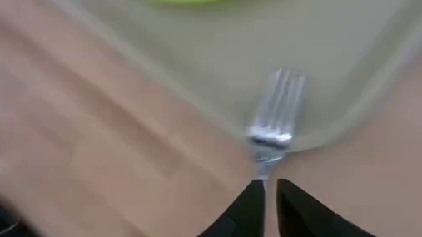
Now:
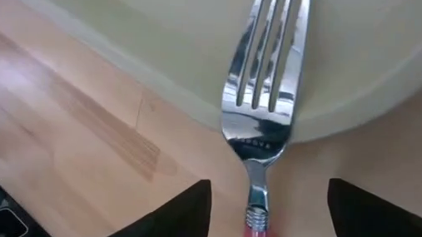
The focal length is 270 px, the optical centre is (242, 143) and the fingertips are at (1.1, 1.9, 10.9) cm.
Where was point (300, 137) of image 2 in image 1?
[294, 148]
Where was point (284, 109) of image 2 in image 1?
[289, 133]
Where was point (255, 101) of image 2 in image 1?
[273, 127]
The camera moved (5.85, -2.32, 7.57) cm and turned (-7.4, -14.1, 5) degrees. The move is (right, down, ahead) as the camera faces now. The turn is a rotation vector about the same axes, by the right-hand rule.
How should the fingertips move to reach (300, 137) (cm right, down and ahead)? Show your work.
In image 1: (294, 148)
Lens distortion: small
Without the rotation = (294, 148) rotated by (7.4, 14.1, -5) degrees = (367, 104)
Shift in x = 367 - 300 = 67 px
Pixels from centre = 367 - 242 = 125 px
Depth = (focal length · move right - pixels from centre · move ahead) / shift = (270 · 5.85 - 125 · 7.57) / 67 = (1579.5 - 946.25) / 67 = 633.25 / 67 = 9.5 cm
Right of the camera = (x - centre x) · depth / focal length = (300 - 242) · 9.5 / 270 = 2.0 cm
Down from the camera = (y - centre y) · depth / focal length = (137 - 143) · 9.5 / 270 = -0.2 cm
From the fingertips = (right, down, depth) - fingertips = (2.0, -0.2, 9.5) - (1.1, 1.9, 10.9) = (0.9, -2.1, -1.4) cm
Would the fingertips close on that exact spot? no
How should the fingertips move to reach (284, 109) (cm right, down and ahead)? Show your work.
In image 1: (289, 133)
Lens distortion: small
Without the rotation = (289, 133) rotated by (7.4, 14.1, -5) degrees = (361, 88)
Shift in x = 361 - 284 = 77 px
Pixels from centre = 361 - 242 = 119 px
Depth = (focal length · move right - pixels from centre · move ahead) / shift = (270 · 5.85 - 119 · 7.57) / 77 = (1579.5 - 900.83) / 77 = 678.67 / 77 = 8.8 cm
Right of the camera = (x - centre x) · depth / focal length = (284 - 242) · 8.8 / 270 = 1.4 cm
Down from the camera = (y - centre y) · depth / focal length = (109 - 143) · 8.8 / 270 = -1.1 cm
From the fingertips = (right, down, depth) - fingertips = (1.4, -1.1, 8.8) - (1.1, 1.9, 10.9) = (0.3, -3.0, -2.1) cm
Would the fingertips close on that exact spot? no
